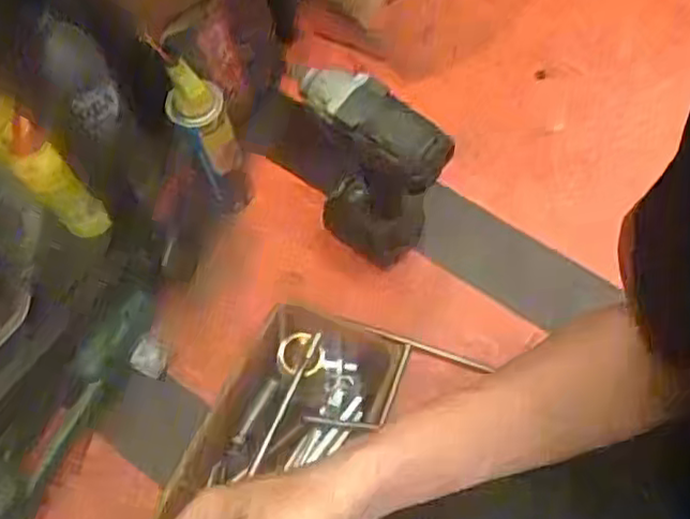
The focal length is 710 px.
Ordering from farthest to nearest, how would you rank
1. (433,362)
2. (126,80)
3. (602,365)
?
(433,362) > (126,80) > (602,365)

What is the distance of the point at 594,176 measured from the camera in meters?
0.896

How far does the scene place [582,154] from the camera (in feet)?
2.870

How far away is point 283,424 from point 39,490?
0.900ft

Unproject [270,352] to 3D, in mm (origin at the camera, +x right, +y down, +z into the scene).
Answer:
(-80, 100, 763)

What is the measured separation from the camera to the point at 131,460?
828 millimetres

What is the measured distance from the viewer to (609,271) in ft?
3.187

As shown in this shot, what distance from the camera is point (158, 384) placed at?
2.765 feet

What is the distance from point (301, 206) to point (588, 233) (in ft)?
1.245

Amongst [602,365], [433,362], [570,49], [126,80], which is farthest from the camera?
[570,49]

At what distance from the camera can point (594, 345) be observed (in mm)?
430

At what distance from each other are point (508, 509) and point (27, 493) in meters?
0.562

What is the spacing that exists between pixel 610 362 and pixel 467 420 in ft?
0.301

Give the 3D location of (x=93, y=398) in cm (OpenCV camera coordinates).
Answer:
(-28.6, 15.8, 80.9)

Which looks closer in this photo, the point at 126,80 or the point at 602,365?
the point at 602,365

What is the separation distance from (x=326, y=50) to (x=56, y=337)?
55.3 centimetres

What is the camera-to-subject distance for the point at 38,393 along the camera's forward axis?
78.0cm

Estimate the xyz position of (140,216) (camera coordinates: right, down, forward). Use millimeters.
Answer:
(-223, -47, 775)

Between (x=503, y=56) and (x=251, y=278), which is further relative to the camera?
(x=503, y=56)

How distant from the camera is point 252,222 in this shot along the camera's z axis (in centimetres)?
93.7

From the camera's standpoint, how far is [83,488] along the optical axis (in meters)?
0.795

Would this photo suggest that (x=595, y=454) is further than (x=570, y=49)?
No

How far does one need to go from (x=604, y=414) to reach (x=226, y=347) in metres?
0.554
